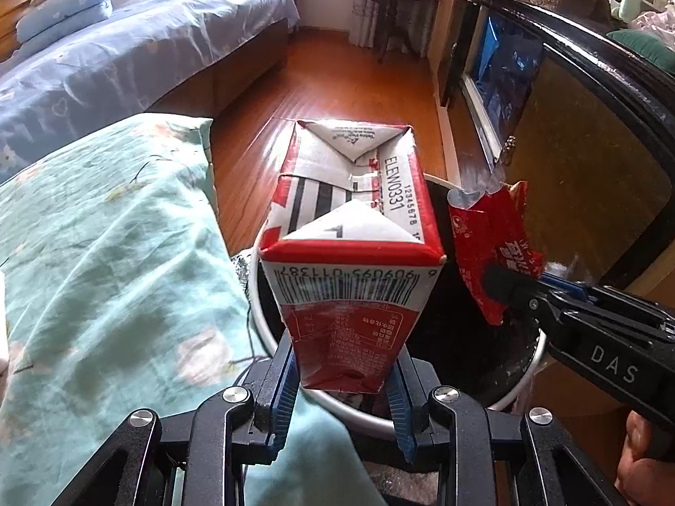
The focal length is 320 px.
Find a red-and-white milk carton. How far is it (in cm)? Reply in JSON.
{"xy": [353, 257], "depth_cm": 5.7}
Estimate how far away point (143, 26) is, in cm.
52.3
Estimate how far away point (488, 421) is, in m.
0.069
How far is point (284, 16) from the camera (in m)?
1.229
